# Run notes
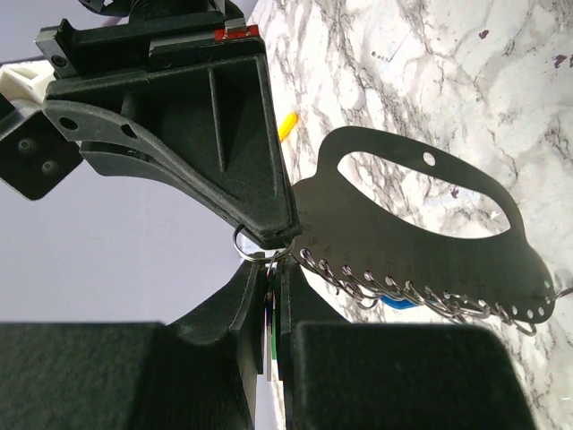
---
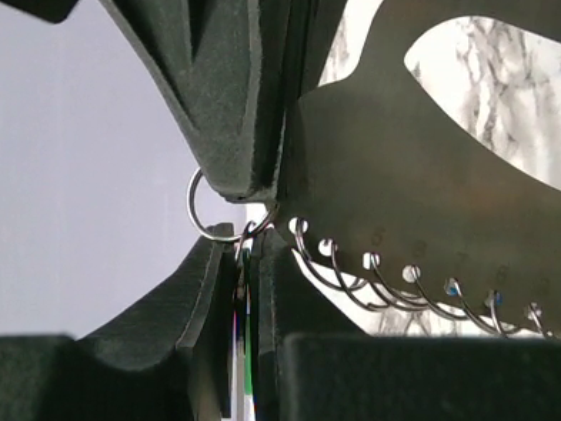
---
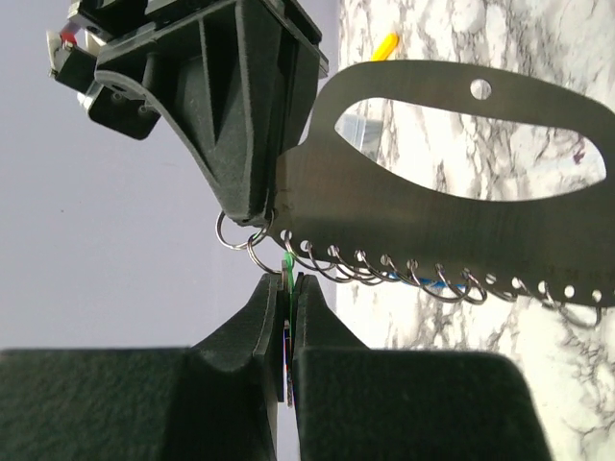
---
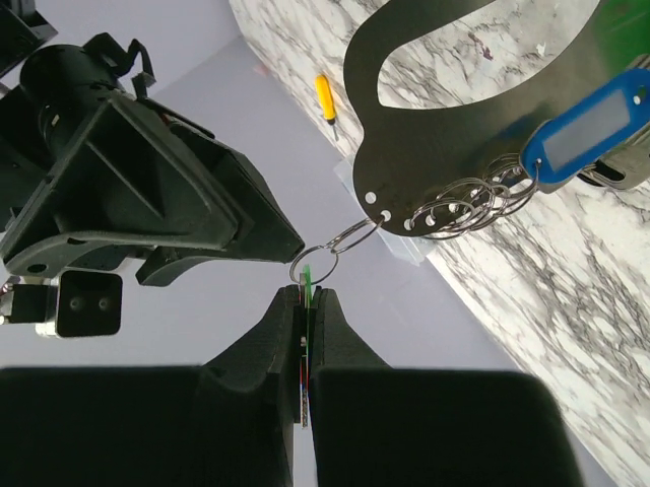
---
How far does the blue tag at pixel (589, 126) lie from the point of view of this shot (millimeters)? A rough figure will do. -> 129 millimetres
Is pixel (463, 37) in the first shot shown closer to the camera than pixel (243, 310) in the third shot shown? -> Nope
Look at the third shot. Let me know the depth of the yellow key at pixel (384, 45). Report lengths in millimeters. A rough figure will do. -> 565 millimetres
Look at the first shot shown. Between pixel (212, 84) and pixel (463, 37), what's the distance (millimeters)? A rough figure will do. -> 312 millimetres
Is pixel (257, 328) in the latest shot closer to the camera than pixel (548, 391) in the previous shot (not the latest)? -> Yep
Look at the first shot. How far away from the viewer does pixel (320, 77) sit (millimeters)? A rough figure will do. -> 568 millimetres
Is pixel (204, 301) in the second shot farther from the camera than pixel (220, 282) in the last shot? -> Nope
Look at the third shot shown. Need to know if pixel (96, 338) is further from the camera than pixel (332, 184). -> Yep
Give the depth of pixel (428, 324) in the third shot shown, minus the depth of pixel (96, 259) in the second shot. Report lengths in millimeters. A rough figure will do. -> -178 millimetres
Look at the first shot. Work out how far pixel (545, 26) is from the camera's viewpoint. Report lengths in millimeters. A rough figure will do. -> 284 millimetres
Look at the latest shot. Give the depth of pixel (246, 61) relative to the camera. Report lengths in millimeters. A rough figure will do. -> 896 millimetres
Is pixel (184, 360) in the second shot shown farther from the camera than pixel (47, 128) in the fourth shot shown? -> Nope
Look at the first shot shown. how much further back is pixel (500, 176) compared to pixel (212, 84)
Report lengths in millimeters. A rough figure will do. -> 165 millimetres
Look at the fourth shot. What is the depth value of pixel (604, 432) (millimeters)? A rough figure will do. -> 529 millimetres
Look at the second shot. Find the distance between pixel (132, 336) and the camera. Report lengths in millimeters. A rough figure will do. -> 78 millimetres
